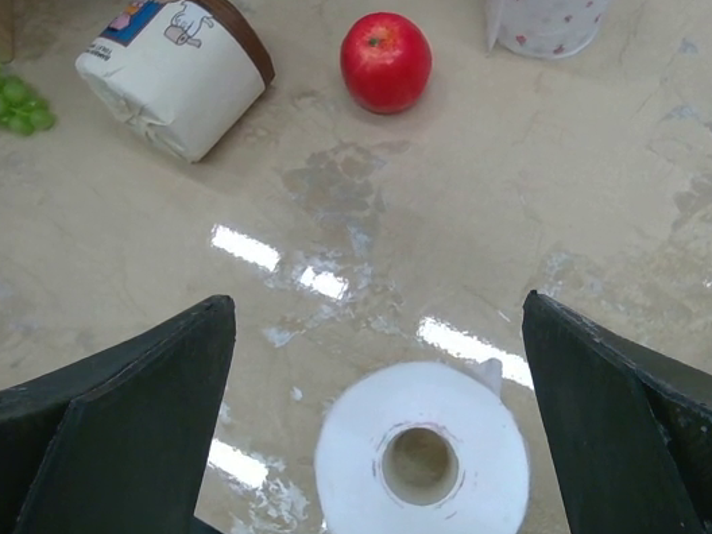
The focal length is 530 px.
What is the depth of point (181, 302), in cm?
43.5
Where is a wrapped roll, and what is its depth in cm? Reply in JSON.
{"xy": [180, 58], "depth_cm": 39.7}
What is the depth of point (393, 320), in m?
0.41
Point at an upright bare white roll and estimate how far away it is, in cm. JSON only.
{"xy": [420, 461], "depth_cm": 28.1}
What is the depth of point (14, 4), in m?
0.57
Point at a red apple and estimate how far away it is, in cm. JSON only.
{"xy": [386, 61], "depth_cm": 41.5}
